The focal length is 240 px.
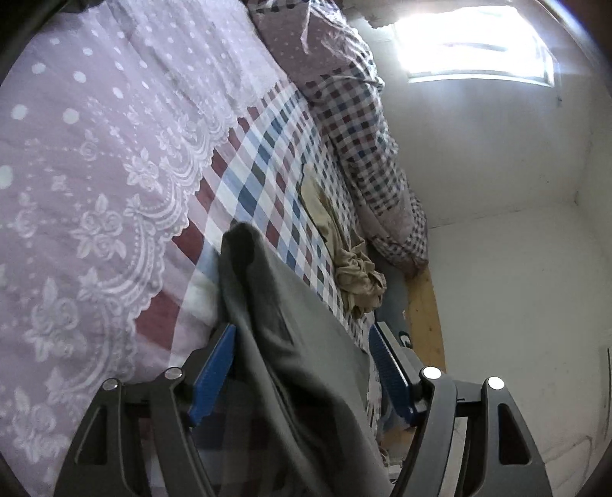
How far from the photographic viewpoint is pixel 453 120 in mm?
950

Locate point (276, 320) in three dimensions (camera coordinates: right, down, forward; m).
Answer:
(-0.015, 0.033, 0.138)

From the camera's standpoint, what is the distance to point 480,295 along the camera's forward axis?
125.3 cm

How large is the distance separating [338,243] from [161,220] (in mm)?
422

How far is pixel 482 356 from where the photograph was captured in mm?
1053

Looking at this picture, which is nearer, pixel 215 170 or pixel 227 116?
pixel 215 170

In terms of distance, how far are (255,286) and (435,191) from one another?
1.67 meters

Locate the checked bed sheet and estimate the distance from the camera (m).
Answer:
(268, 161), 0.280 m

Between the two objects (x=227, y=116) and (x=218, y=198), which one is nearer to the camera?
(x=218, y=198)

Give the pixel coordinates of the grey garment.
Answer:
[291, 344]

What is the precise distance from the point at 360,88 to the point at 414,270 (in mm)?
1128

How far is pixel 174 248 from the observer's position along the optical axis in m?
0.11

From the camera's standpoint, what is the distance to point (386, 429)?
814mm

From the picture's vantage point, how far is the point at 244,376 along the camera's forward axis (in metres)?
0.12

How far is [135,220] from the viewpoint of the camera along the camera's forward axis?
86 mm

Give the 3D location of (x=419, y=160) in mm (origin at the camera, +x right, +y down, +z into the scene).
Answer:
(725, -648, 1215)

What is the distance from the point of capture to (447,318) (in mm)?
1286

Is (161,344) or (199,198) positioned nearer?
(161,344)

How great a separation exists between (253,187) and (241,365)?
176 mm
